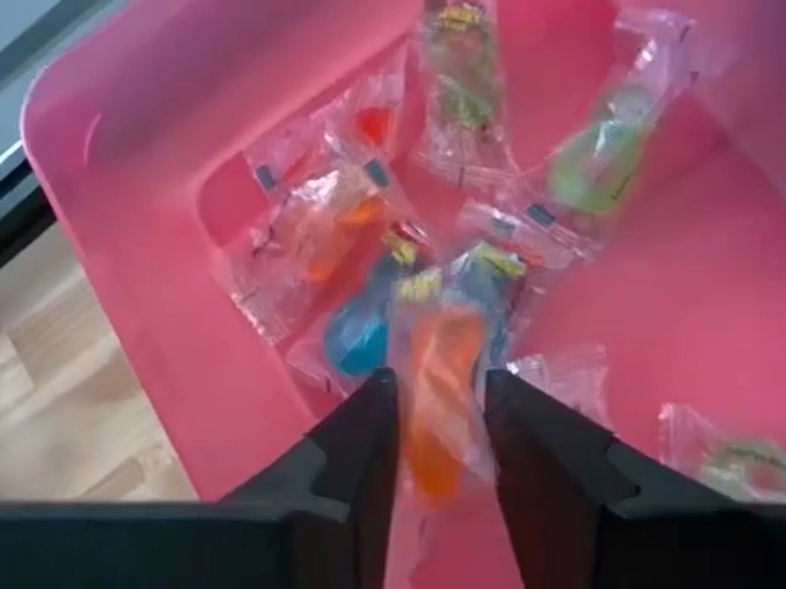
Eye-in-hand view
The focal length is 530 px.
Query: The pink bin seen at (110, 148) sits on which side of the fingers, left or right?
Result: I'd say left.
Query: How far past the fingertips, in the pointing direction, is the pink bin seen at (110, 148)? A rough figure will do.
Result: 0.07m in the pointing direction.
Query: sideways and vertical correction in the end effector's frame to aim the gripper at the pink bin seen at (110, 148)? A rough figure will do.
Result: It's 0.10m left and 0.04m up in the gripper's frame.
